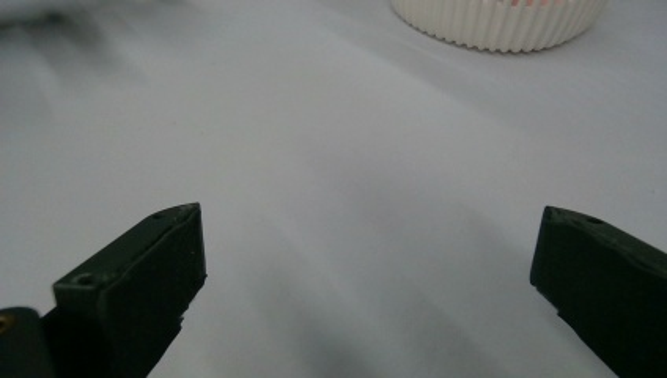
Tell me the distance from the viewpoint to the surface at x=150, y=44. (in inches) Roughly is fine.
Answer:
11 inches
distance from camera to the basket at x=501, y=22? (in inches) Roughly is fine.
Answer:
8 inches
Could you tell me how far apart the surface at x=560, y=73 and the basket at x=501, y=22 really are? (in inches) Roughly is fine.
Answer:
2 inches
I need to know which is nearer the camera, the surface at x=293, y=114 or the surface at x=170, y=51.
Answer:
the surface at x=293, y=114
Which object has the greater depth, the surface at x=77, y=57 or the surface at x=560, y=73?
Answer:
the surface at x=77, y=57
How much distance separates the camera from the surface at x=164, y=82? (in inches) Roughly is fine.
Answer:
9 inches
